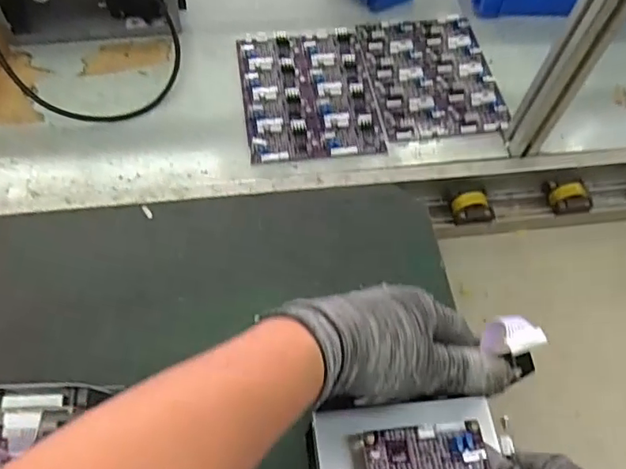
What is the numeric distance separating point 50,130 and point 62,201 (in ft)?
0.43

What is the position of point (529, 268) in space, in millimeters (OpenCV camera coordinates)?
(313, 48, 793)

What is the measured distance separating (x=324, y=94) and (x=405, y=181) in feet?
0.58

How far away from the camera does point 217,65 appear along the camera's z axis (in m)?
0.82

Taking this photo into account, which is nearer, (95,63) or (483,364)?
(483,364)

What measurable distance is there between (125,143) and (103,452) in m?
0.58

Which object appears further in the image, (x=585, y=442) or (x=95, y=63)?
(x=95, y=63)

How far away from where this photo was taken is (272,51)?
83.8cm

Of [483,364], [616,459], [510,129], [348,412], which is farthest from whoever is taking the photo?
[510,129]

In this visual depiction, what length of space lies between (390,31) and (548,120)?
30.0 centimetres

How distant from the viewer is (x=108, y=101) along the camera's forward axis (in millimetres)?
774

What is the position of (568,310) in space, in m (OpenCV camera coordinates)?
(0.348, 0.104, 0.748)

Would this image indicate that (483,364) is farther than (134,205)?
No

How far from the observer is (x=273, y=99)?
790mm

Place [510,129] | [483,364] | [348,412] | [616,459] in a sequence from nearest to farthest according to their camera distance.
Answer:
[483,364]
[348,412]
[616,459]
[510,129]

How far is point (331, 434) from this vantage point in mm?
421

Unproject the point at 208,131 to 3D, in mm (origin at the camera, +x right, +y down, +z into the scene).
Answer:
(-145, -142, 759)

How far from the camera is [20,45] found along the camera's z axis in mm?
824

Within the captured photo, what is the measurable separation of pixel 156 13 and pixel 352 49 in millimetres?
311

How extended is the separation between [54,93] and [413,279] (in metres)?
0.56

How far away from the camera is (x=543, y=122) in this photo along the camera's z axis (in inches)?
28.10

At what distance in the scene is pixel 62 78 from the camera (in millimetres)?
790

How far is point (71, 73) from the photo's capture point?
0.80m
